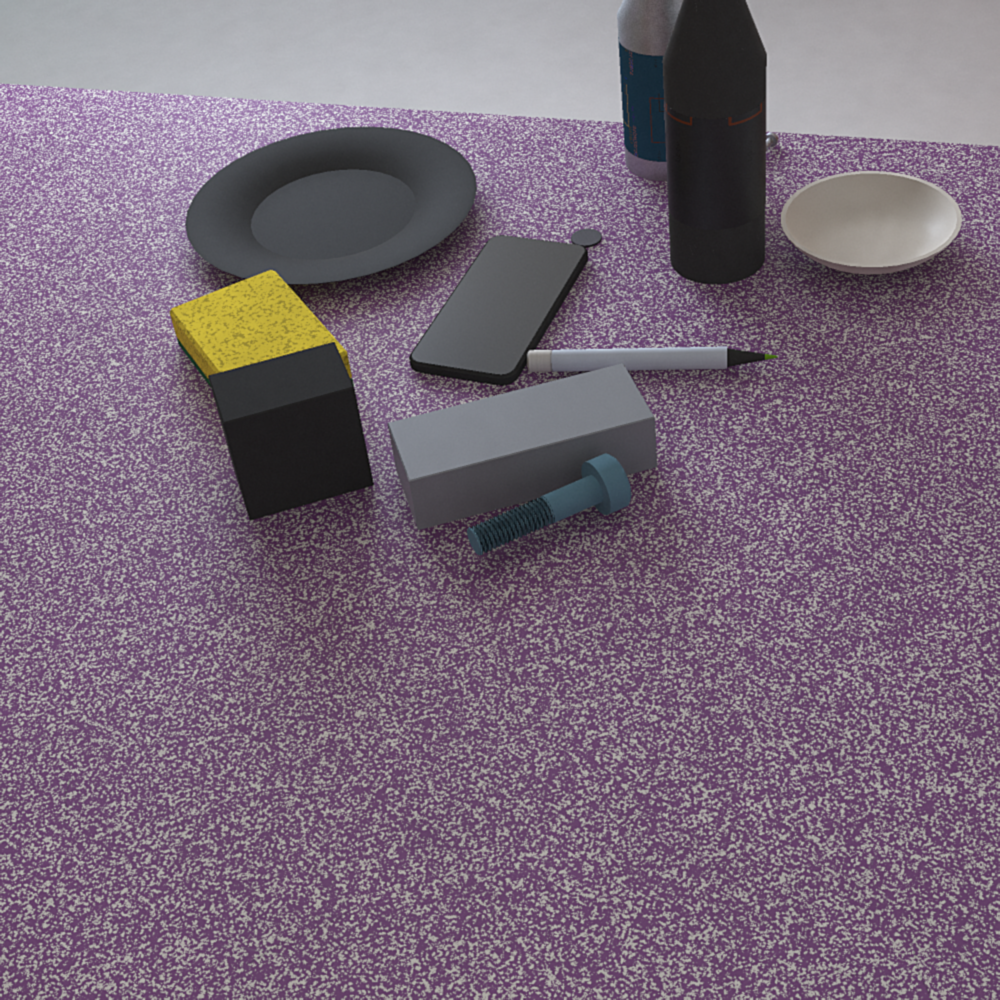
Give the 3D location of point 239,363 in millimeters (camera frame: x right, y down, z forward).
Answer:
(-153, -80, 959)

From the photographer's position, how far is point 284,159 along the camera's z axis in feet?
3.829

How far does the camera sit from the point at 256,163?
116.4 centimetres

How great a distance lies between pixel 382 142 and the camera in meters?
1.169

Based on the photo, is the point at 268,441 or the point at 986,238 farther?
the point at 986,238

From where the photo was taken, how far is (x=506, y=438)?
0.869 metres

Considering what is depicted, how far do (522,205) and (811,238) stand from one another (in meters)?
0.200

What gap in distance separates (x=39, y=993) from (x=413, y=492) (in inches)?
12.20

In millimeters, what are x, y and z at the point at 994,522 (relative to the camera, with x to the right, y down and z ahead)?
(253, 12, 835)

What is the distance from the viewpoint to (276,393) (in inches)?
33.95

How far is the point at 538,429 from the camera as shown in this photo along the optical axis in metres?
0.872

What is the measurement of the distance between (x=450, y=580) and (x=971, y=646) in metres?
0.260

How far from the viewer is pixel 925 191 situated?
40.85 inches

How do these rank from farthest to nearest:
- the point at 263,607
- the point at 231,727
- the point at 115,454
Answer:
the point at 115,454
the point at 263,607
the point at 231,727

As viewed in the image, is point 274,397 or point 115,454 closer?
point 274,397

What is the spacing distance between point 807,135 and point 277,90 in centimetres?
228.7

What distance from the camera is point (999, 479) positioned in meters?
0.859
